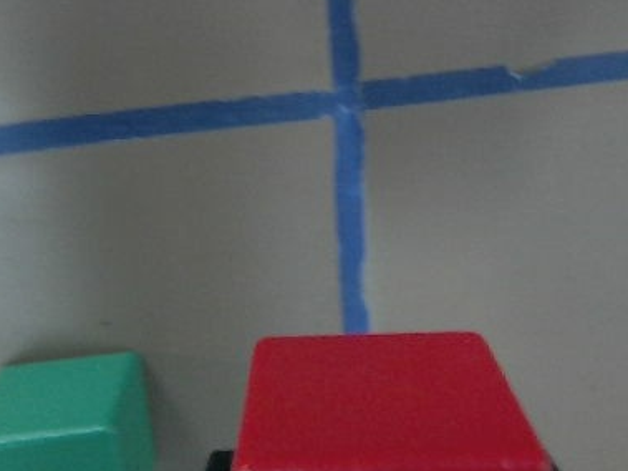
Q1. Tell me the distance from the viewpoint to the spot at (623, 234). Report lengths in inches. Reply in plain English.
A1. 11.1 inches or so.

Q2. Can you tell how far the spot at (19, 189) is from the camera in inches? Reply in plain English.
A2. Close to 10.0 inches.

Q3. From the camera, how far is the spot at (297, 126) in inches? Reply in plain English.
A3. Depth: 10.1 inches.

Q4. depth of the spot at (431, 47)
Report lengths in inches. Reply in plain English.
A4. Approximately 10.0 inches.

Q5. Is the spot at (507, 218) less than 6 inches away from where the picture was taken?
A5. No.

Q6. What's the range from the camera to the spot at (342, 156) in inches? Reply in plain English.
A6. It's about 10.3 inches away.

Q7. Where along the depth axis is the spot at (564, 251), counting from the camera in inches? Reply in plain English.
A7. 11.1 inches or so.

